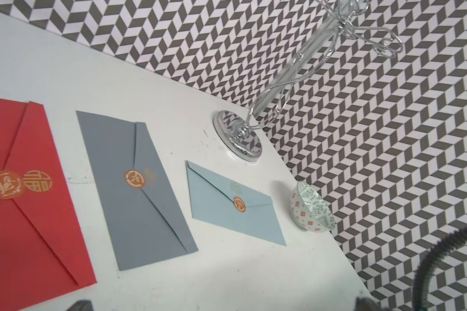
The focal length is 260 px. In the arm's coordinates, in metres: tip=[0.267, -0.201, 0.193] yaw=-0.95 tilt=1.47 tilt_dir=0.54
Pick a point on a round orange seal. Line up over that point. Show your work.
Round orange seal: pixel (4, 186)
Where the gripper would land: below the image
Error right in the image ≈ -0.115 m
Error up in the image ≈ 0.146 m
Image right, in the arm's axes = (cos(yaw), sin(yaw)) = (cos(-0.95), sin(-0.95)) = (0.582, -0.813)
Image up, in the arm's axes = (-sin(yaw), cos(yaw)) = (0.813, 0.582)
Move = error right · image right + error up · image up = -0.115 · (0.582, -0.813) + 0.146 · (0.813, 0.582) = (0.052, 0.178) m
New position = tip + move = (0.267, -0.201) + (0.052, 0.178) = (0.319, -0.023) m
Distance to move = √(0.052² + 0.178²) = 0.185 m
Lined up to begin with (within 0.02 m)? 0.185 ≥ 0.02, so no
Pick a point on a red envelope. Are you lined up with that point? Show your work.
Red envelope: pixel (1, 251)
Where the gripper would land: below the image
Error right in the image ≈ -0.084 m
Error up in the image ≈ 0.091 m
Image right, in the arm's axes = (cos(yaw), sin(yaw)) = (cos(-0.95), sin(-0.95)) = (0.582, -0.813)
Image up, in the arm's axes = (-sin(yaw), cos(yaw)) = (0.813, 0.582)
Move = error right · image right + error up · image up = -0.084 · (0.582, -0.813) + 0.091 · (0.813, 0.582) = (0.025, 0.121) m
New position = tip + move = (0.267, -0.201) + (0.025, 0.121) = (0.292, -0.080) m
Distance to move = √(0.025² + 0.121²) = 0.124 m
Lined up (within 0.02 m)? 0.124 ≥ 0.02, so no
